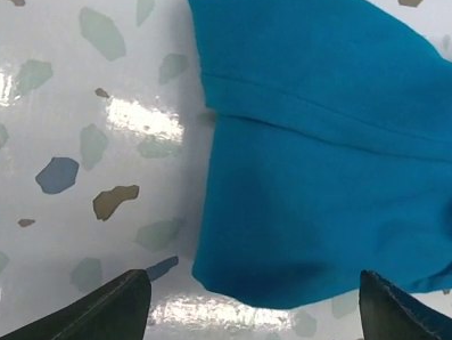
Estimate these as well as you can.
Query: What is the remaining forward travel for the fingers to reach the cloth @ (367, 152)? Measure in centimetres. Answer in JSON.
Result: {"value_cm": 7.5}
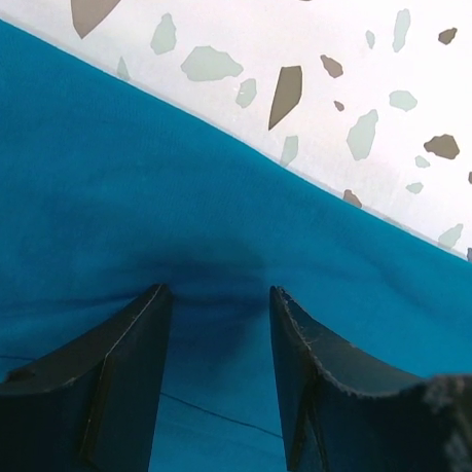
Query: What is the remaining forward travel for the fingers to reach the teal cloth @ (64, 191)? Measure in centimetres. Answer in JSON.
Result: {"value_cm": 1.7}
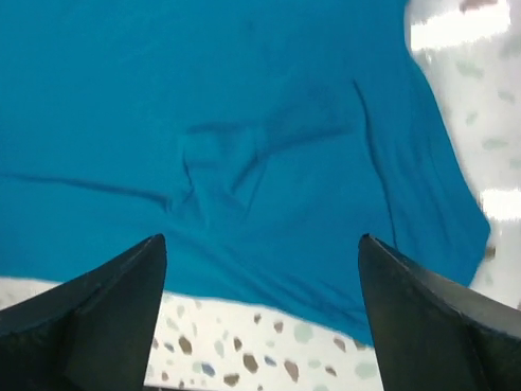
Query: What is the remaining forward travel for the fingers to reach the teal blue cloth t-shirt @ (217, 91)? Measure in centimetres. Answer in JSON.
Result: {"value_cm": 19.2}
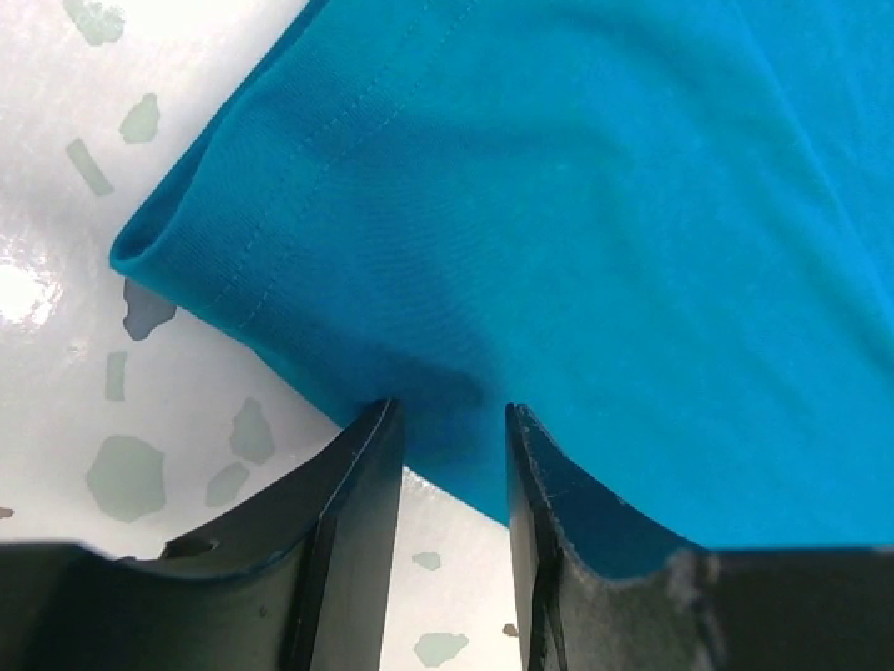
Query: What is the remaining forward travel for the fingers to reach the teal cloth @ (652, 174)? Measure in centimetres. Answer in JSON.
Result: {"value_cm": 5.3}
